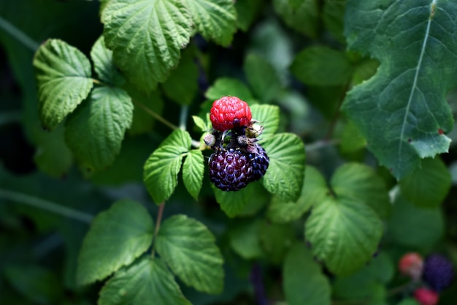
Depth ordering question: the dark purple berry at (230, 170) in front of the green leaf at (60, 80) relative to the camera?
yep

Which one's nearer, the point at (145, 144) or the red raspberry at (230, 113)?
the red raspberry at (230, 113)

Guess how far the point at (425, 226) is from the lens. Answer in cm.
34.7 centimeters

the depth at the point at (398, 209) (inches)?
13.8 inches

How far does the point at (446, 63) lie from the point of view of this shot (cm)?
26.0 centimeters

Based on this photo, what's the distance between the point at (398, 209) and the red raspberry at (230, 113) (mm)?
148 millimeters

